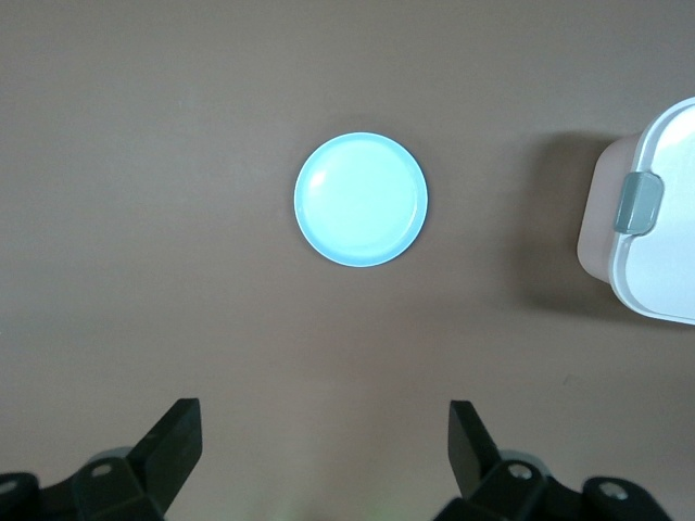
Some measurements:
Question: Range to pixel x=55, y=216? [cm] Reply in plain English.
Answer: Approximately 62.5 centimeters.

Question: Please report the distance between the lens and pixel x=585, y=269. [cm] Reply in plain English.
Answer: It's about 58.8 centimeters away.

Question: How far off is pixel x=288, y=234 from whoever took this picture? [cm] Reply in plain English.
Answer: Roughly 61.7 centimeters from the viewpoint.

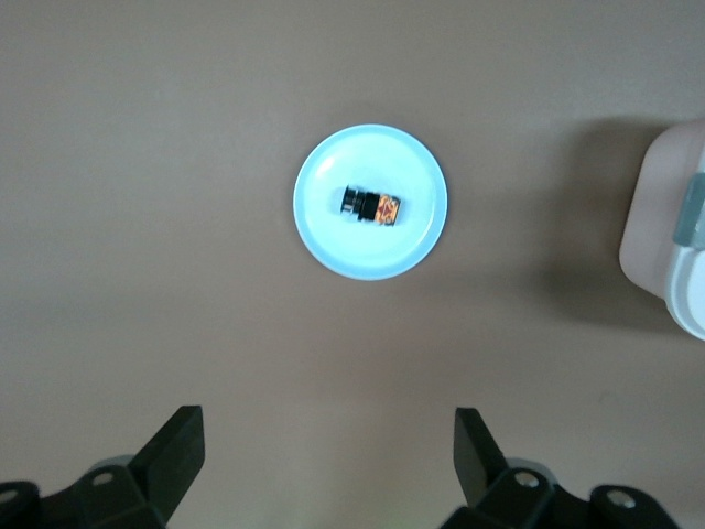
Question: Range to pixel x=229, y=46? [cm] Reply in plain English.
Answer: Approximately 50.0 centimeters.

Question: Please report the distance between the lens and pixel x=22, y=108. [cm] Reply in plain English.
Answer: It's about 52.5 centimeters away.

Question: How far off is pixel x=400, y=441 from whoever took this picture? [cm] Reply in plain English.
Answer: Roughly 60.7 centimeters from the viewpoint.

